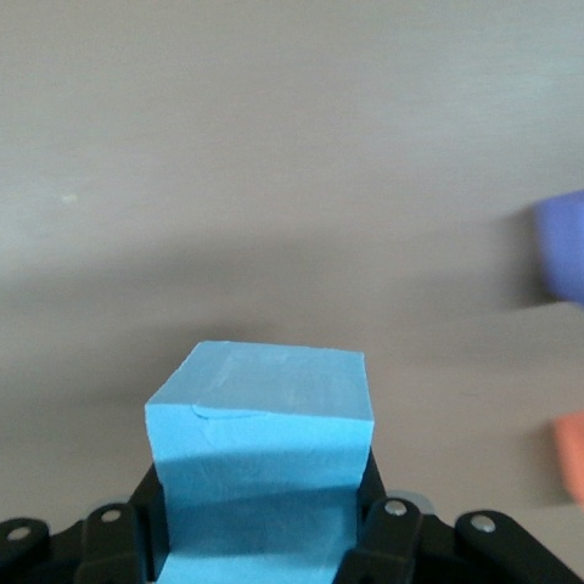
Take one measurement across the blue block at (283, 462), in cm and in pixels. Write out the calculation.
Actual size ~ 5.9 cm
Edges: (155, 462), (365, 462)
Size in pixels = 365 - 155 = 210 px
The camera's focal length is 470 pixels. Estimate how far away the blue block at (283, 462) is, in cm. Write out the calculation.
Depth = focal length * actual size / size in pixels = 470 * 5.9 / 210 = 13.2 cm
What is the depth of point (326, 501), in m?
0.133
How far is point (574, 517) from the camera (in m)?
0.335
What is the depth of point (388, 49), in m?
0.277
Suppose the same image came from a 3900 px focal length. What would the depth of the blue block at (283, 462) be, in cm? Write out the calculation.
Depth = focal length * actual size / size in pixels = 3900 * 5.9 / 210 = 109.6 cm
